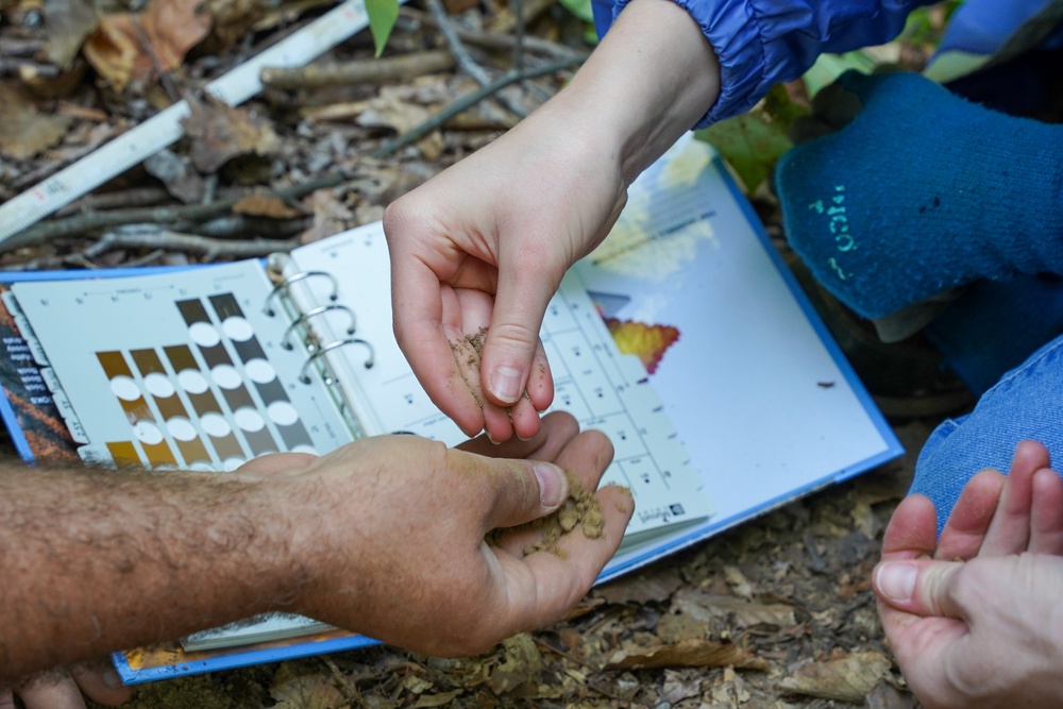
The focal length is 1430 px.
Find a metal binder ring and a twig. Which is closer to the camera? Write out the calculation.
Metal binder ring: at (333, 347), depth ≈ 64.6 cm
Twig: at (186, 243), depth ≈ 75.8 cm
Compare the depths: 64.6 < 75.8
Closer to the camera: metal binder ring
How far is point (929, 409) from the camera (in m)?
0.76
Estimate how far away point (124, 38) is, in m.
0.86
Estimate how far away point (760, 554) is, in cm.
69.3
